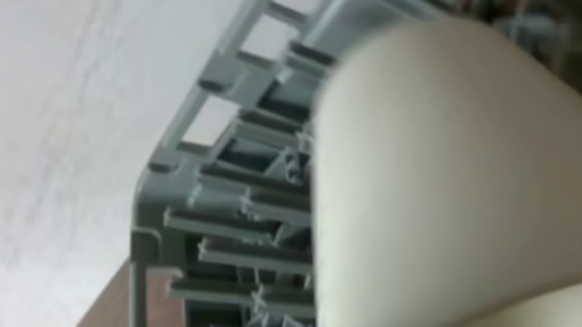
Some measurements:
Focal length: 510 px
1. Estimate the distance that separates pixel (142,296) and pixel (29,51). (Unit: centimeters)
22.8 cm
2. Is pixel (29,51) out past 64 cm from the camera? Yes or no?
no
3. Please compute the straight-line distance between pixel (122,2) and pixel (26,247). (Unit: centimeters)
43.8 cm
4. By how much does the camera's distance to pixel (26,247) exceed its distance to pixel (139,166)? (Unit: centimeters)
11.9 cm
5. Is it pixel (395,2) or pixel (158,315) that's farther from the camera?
pixel (158,315)
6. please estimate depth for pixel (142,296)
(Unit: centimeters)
36.4 cm
